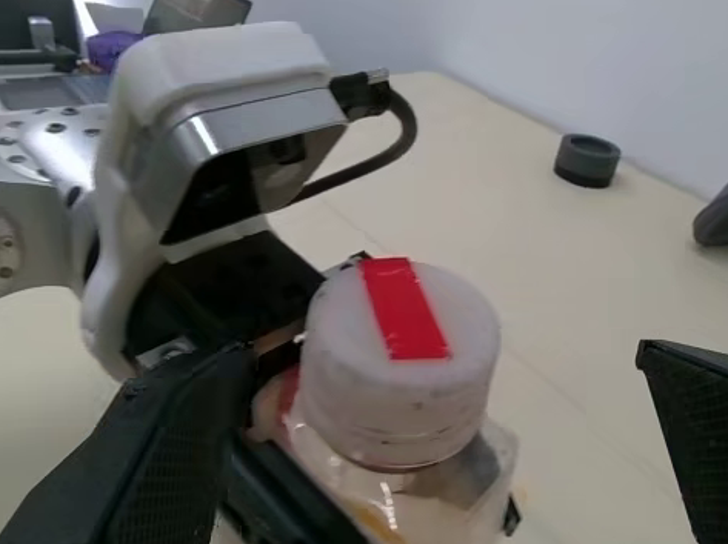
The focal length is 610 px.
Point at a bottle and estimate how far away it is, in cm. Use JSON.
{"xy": [380, 415], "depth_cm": 10.8}
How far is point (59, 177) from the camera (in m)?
0.19
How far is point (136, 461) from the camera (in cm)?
6.5
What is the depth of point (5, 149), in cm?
20.1
